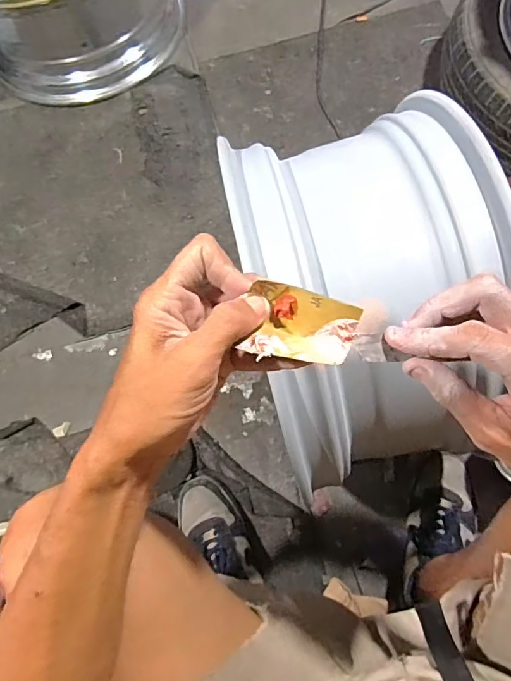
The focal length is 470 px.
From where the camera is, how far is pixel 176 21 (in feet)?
3.51

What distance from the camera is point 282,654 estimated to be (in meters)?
0.42

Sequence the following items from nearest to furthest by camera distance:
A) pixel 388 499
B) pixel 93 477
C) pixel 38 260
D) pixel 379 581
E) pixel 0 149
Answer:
pixel 93 477, pixel 379 581, pixel 388 499, pixel 38 260, pixel 0 149

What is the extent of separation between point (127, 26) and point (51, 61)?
182 mm

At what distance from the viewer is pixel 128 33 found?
1.02 metres

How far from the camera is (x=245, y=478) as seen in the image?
2.470ft

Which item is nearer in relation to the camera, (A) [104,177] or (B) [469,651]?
(B) [469,651]

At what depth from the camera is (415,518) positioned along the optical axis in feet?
2.20

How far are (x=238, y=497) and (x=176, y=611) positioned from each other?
395 millimetres

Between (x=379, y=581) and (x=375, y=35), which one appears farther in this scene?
(x=375, y=35)

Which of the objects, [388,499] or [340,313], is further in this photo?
[388,499]

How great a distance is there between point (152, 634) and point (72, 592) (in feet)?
0.32

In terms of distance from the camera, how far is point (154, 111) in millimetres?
1002

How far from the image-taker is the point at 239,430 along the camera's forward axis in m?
0.78

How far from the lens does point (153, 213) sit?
0.94 metres

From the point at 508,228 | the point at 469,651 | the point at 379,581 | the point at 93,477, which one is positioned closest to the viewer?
the point at 93,477

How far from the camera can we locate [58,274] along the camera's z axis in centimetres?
91.0

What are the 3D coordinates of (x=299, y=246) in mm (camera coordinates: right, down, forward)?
(40, -83, 406)

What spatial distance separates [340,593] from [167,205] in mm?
753

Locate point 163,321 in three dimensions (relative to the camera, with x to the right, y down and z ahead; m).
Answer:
(-0.049, -0.011, 0.258)

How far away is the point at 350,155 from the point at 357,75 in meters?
0.66

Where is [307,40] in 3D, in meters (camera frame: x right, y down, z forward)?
(0.118, -0.678, 1.025)

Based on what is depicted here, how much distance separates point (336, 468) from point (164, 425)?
0.27 metres
